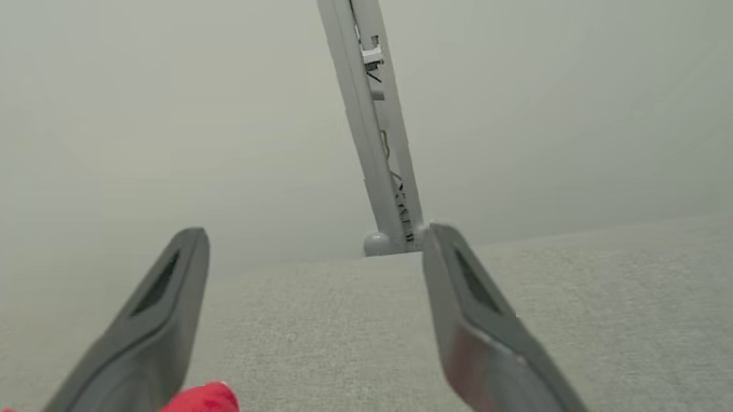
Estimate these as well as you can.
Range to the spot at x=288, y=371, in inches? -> 13.0 in.
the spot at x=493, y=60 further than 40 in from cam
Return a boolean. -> False
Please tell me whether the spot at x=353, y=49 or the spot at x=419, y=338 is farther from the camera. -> The spot at x=353, y=49.
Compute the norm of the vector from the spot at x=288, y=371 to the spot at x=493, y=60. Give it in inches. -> 18.1 in.
